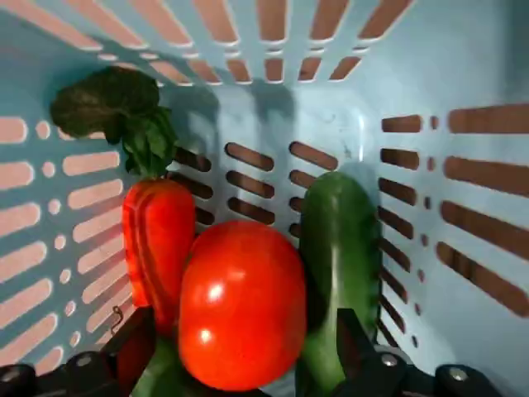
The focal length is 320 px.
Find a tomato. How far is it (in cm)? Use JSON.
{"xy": [241, 322], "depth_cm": 14.5}
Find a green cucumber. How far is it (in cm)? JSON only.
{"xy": [340, 227], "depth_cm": 17.6}
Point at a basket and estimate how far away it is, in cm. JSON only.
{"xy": [399, 94], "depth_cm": 13.0}
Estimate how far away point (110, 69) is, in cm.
14.3
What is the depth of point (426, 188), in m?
0.124
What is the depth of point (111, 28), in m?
0.101
